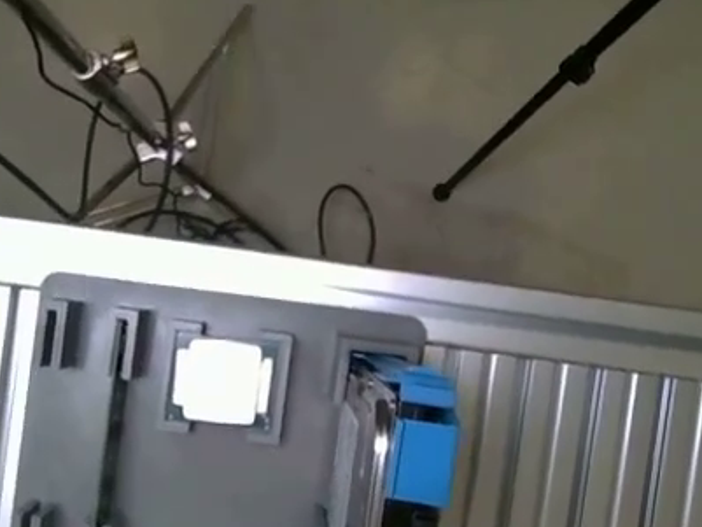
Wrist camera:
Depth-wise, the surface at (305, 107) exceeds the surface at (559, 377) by 84.2 centimeters.
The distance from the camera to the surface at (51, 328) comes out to 33.8 centimeters.
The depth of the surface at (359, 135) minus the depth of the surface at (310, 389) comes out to 86.7 centimeters.
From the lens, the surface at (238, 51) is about 122.6 centimeters away.
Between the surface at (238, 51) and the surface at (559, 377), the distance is 99.7 centimeters.
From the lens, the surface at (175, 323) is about 35.6 centimeters away.
